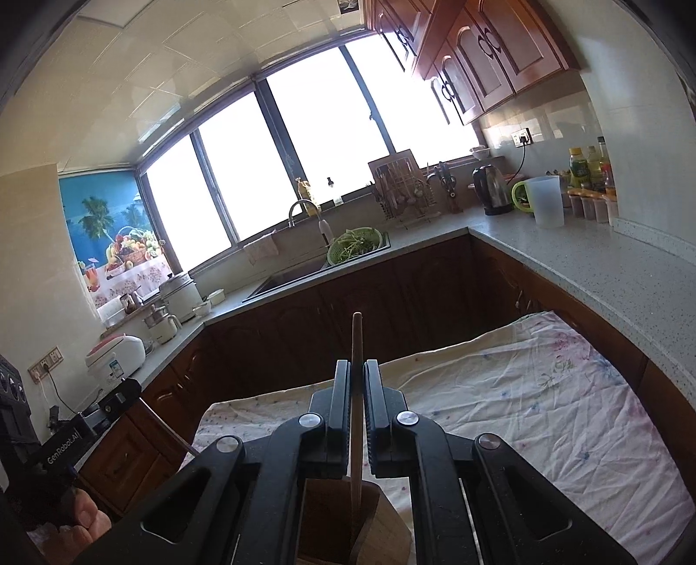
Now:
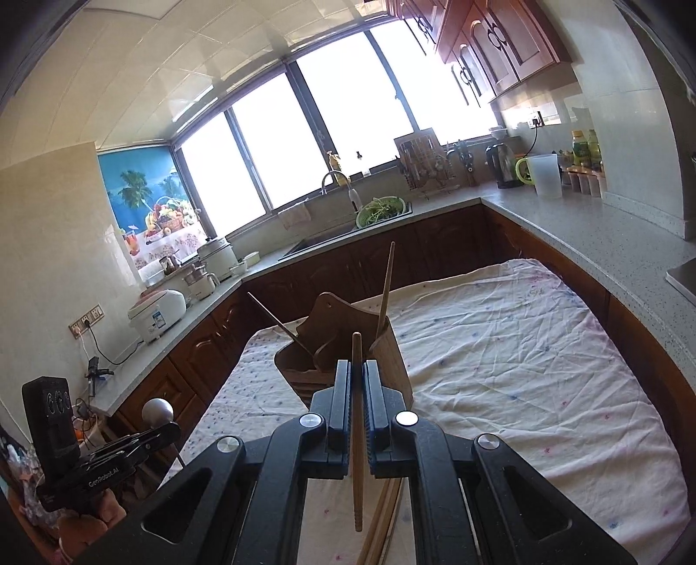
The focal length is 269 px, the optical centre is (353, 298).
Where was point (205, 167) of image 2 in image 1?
[170, 195]
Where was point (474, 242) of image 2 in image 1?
[461, 277]
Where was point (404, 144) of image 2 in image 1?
[379, 168]
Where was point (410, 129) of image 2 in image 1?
[385, 152]
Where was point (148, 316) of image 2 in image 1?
[106, 365]
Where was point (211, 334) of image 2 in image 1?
[173, 385]
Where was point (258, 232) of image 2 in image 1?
[222, 267]
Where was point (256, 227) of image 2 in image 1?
[221, 261]
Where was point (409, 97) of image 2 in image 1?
[385, 117]
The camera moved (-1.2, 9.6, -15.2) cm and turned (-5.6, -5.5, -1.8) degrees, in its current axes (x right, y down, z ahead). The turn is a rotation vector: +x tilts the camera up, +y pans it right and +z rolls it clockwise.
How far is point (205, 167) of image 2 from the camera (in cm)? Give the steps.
In image 1: (170, 195)
Lens distortion: too large to triangulate
Depth ≈ 199.0 cm
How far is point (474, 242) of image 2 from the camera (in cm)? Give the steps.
In image 1: (461, 277)
Lens distortion: too large to triangulate
Depth ≈ 120.6 cm
